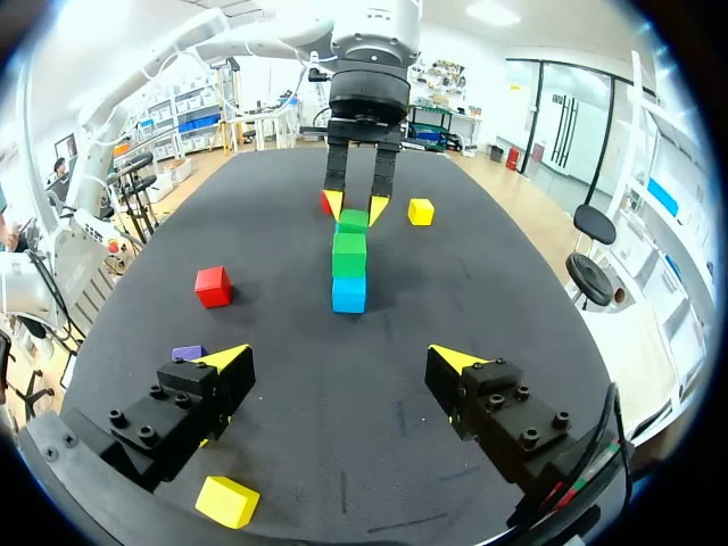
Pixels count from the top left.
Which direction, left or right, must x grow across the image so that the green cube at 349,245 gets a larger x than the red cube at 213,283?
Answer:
right
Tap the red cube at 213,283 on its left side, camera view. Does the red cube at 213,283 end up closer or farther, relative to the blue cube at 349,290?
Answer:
closer
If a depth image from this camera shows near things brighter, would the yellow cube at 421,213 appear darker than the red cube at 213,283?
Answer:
yes
